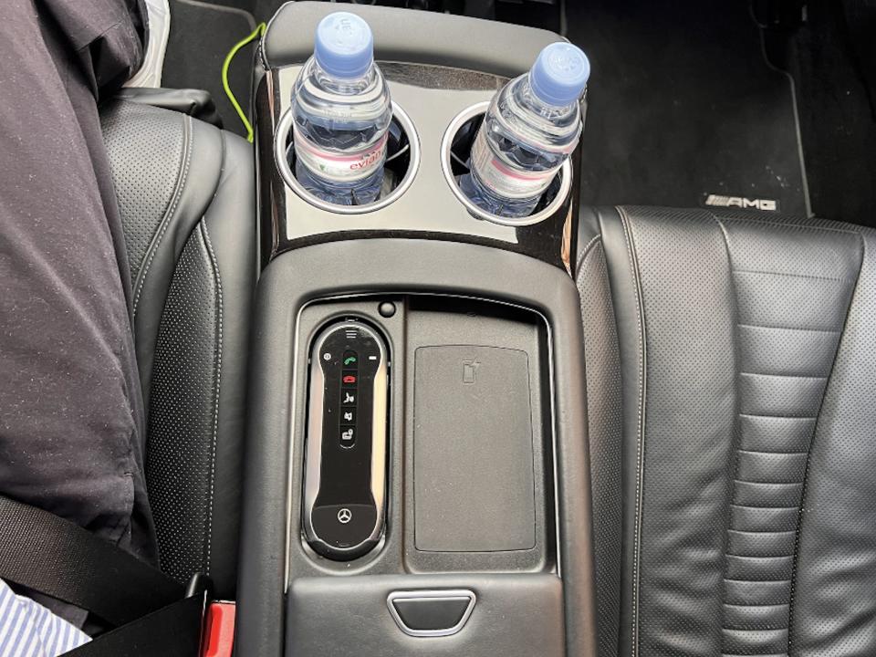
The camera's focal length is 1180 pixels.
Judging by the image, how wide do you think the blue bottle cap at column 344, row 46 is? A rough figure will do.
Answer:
3 centimetres
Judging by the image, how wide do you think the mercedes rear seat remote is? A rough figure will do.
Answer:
5 centimetres
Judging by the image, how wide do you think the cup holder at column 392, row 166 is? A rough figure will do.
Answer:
9 centimetres
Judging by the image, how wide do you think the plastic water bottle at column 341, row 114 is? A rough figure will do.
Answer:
6 centimetres
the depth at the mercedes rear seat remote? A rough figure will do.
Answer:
72 centimetres
